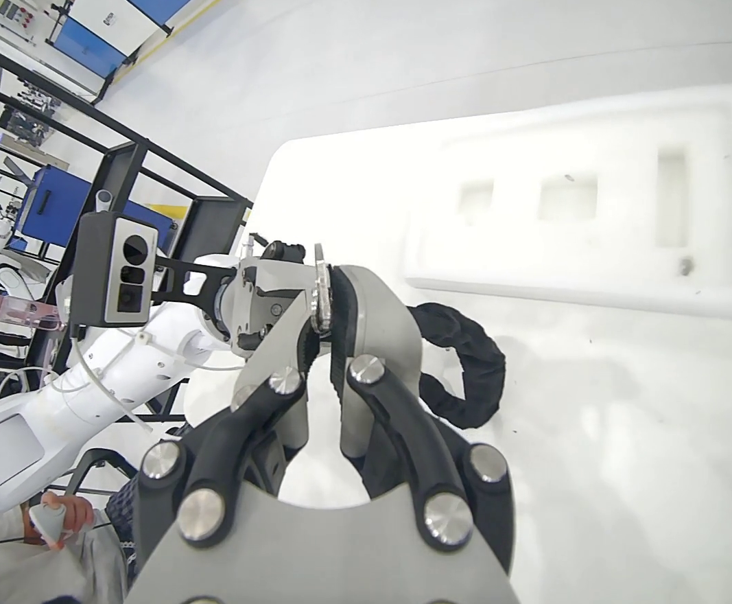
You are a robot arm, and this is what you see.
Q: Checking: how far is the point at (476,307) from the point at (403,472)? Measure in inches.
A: 13.4 inches
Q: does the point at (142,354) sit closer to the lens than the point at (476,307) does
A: yes
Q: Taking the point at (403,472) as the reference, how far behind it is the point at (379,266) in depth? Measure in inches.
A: 15.8 inches
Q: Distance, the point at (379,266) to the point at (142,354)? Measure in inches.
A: 12.2 inches
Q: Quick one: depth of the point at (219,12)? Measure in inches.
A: 113.3 inches
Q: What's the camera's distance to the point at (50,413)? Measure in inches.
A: 12.0 inches
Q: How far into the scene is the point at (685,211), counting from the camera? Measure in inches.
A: 11.2 inches
